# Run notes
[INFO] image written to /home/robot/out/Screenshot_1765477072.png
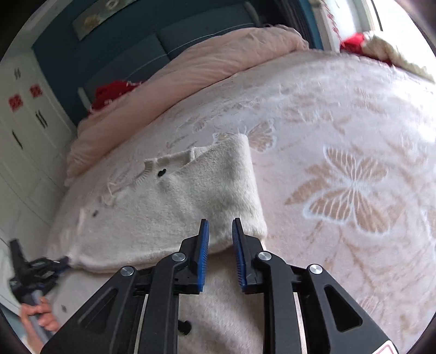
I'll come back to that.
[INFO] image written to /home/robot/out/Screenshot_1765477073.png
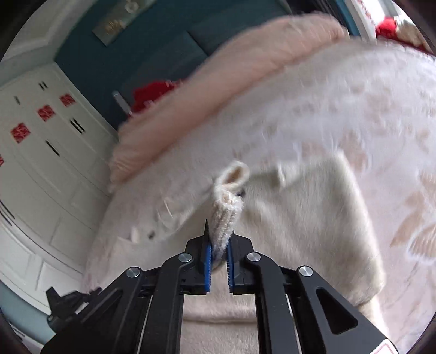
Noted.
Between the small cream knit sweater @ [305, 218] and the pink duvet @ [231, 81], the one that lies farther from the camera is the pink duvet.
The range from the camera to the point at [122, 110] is 1424 millimetres.
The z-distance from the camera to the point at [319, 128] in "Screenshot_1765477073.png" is 245 millimetres.
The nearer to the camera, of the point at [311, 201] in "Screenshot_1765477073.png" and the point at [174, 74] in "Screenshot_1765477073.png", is the point at [311, 201] in "Screenshot_1765477073.png".
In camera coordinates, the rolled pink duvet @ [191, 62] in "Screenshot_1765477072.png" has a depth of 720 millimetres.
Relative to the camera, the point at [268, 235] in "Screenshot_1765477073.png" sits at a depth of 188 millimetres.
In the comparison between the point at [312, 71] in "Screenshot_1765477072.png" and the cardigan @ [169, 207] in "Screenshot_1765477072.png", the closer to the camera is the cardigan @ [169, 207] in "Screenshot_1765477072.png".
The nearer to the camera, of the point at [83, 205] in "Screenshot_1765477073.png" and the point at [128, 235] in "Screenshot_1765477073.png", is the point at [128, 235] in "Screenshot_1765477073.png".
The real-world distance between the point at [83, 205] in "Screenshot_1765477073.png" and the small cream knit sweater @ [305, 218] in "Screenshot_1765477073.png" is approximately 1543 millimetres.
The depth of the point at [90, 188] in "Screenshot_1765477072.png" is 472 millimetres.
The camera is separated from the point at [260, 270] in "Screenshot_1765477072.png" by 71 millimetres.
